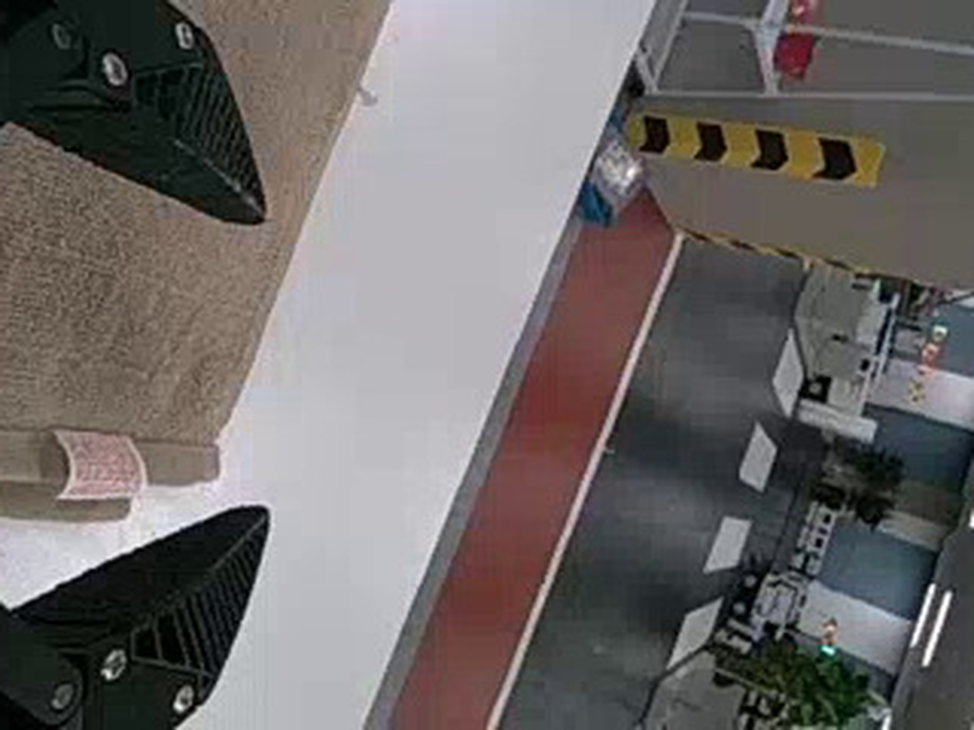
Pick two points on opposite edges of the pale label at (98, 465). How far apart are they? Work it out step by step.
Actual span ≈ 2.4 cm
Opposite edges: (68, 465), (144, 465)
Apparent span = 144 - 68 = 76 px
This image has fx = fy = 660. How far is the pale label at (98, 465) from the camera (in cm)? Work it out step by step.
Distance = focal length * actual span / apparent span = 660 * 2.4 / 76 = 20.8 cm
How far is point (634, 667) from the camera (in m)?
4.88
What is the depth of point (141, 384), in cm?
22.7
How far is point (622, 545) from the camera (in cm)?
370.5
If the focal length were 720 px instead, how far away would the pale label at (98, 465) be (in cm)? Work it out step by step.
Distance = focal length * actual span / apparent span = 720 * 2.4 / 76 = 22.7 cm
